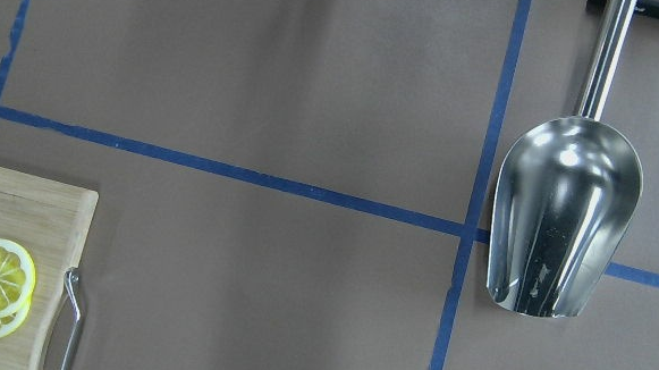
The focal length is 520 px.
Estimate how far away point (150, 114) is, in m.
0.425
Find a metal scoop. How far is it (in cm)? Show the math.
Position in the image: (571, 177)
Edges: (529, 131), (641, 179)
Span in the image = √((641 - 529)² + (179 - 131)²) = 122 px
Actual span ≈ 8.2 cm
Distance from the camera = focal length · actual span / span in the image = 520 · 8.2 / 122 = 35.0 cm
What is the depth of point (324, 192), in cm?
41.2
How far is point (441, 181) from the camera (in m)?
0.409
